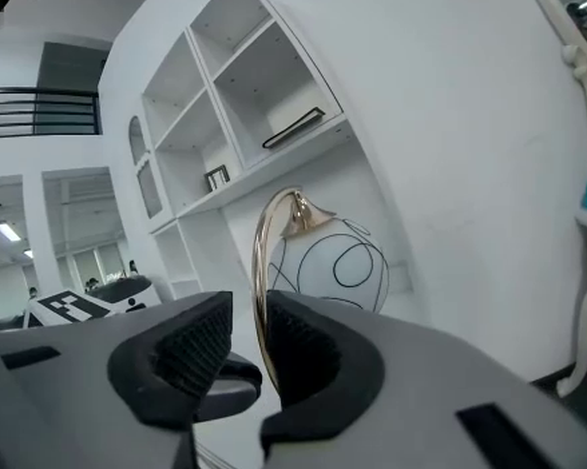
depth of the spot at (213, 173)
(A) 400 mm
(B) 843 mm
(B)
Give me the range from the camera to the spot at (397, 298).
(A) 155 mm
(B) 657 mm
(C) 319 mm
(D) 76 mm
(B)
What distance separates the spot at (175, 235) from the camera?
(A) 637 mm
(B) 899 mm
(B)
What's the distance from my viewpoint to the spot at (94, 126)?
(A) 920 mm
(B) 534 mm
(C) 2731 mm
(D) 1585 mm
(D)
